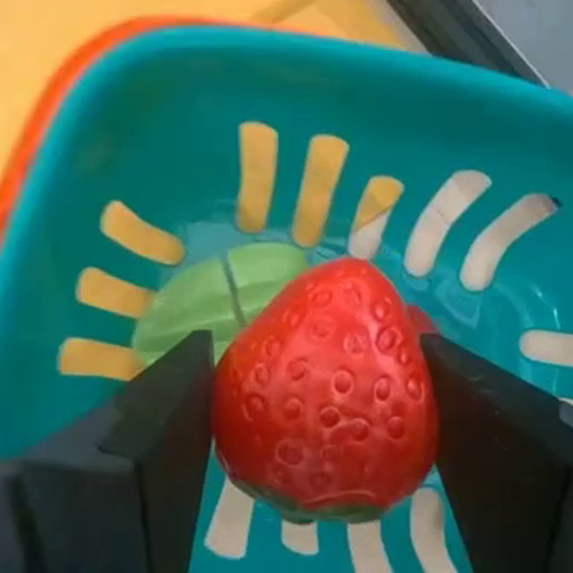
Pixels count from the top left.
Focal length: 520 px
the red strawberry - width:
3.9 centimetres
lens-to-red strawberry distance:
8.7 centimetres
